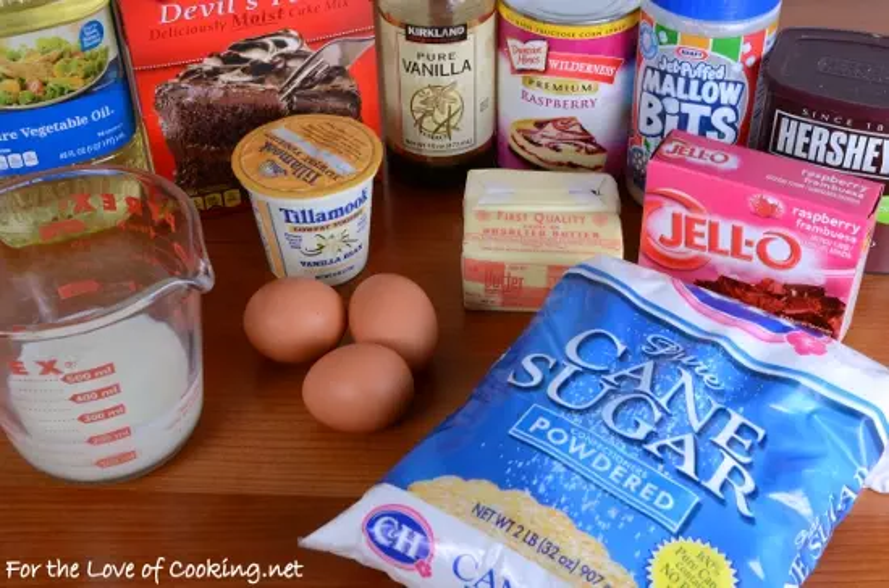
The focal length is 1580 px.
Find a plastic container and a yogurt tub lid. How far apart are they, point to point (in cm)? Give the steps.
Plastic container: at (312, 193), depth: about 78.8 cm
Yogurt tub lid: at (307, 157), depth: about 80.9 cm
Difference across the image: about 2.0 cm
Depth difference = 80.9 - 78.8 = 2.1 cm
Total distance = sqrt(difference across the image^2 + depth difference^2) = sqrt(2.0^2 + 2.1^2) = 2.9 cm
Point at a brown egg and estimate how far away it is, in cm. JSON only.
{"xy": [358, 388], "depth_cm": 73.0}
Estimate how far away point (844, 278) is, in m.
0.752
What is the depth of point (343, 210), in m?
0.803
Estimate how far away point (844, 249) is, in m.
0.742
